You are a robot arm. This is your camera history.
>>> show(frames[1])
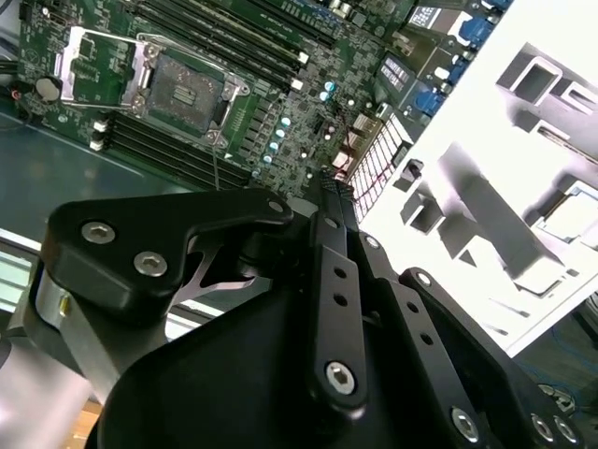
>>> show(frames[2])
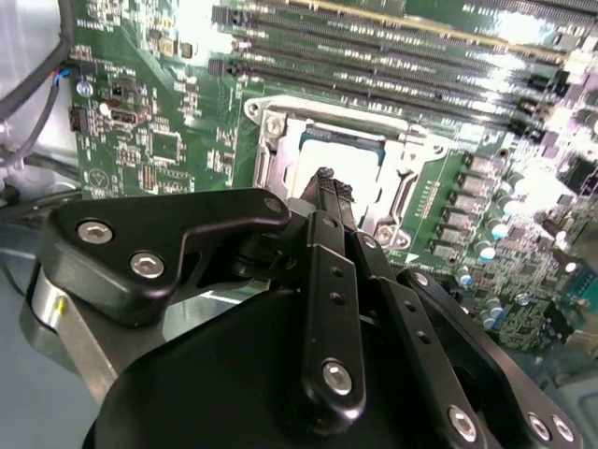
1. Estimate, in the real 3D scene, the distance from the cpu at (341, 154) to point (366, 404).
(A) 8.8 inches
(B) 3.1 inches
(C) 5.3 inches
C
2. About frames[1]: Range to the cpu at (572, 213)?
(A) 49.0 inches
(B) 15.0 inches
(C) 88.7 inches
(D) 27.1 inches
B
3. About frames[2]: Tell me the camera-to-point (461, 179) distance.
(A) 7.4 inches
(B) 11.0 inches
A
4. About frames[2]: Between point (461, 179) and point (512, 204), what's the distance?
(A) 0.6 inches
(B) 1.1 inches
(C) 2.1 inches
B
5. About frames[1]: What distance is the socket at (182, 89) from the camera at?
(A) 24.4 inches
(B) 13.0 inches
B
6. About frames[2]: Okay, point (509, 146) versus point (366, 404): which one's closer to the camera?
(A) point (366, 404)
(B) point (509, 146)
A
